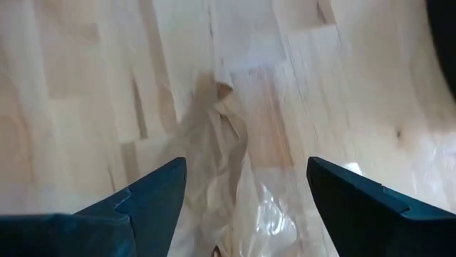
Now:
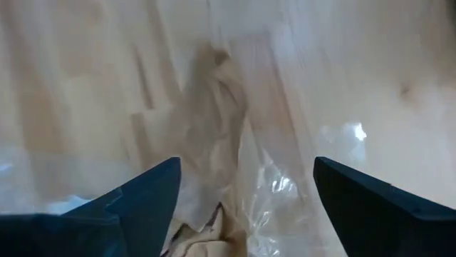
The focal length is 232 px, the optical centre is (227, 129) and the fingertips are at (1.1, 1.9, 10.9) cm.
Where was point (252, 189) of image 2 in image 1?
[251, 230]
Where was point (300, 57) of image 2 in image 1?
[301, 94]
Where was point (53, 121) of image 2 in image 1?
[32, 146]
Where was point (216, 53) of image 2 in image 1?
[219, 85]
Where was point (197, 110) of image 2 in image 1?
[194, 142]
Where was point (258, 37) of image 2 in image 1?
[260, 71]
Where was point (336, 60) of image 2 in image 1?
[335, 99]
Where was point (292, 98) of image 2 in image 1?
[292, 135]
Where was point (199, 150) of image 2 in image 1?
[196, 185]
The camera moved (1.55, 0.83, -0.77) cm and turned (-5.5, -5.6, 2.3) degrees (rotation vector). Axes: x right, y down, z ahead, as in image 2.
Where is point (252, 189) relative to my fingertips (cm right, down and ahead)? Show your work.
Match in image 1: (251, 230)
Lens distortion: small
Corrected for the turn = (251, 230) rotated by (5.5, 5.6, -2.3) degrees = (276, 204)
Shift in x = 276 - 252 = 24 px
Pixels from centre = 276 - 227 = 49 px
Depth = (focal length × move right - pixels from centre × move ahead) / shift = (232 × 1.55 - 49 × (-0.77)) / 24 = (359.6 - (-37.73)) / 24 = 397.33 / 24 = 16.6 cm
Right of the camera = (x - centre x) × depth / focal length = (252 - 227) × 16.6 / 232 = 1.8 cm
Down from the camera = (y - centre y) × depth / focal length = (189 - 129) × 16.6 / 232 = 4.3 cm
From the fingertips = (right, down, depth) - fingertips = (1.8, 4.3, 16.6) - (1.1, 1.9, 10.9) = (0.7, 2.4, 5.7) cm
Would the fingertips close on that exact spot? no
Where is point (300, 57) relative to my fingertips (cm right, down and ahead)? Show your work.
Match in image 1: (301, 94)
Lens distortion: small
Corrected for the turn = (301, 94) rotated by (5.5, 5.6, -2.3) degrees = (327, 65)
Shift in x = 327 - 300 = 27 px
Pixels from centre = 327 - 227 = 100 px
Depth = (focal length × move right - pixels from centre × move ahead) / shift = (232 × 1.55 - 100 × (-0.77)) / 27 = (359.6 - (-77)) / 27 = 436.6 / 27 = 16.2 cm
Right of the camera = (x - centre x) × depth / focal length = (300 - 227) × 16.2 / 232 = 5.1 cm
Down from the camera = (y - centre y) × depth / focal length = (57 - 129) × 16.2 / 232 = -5.0 cm
From the fingertips = (right, down, depth) - fingertips = (5.1, -5.0, 16.2) - (1.1, 1.9, 10.9) = (4.0, -6.9, 5.3) cm
Would the fingertips close on that exact spot? no
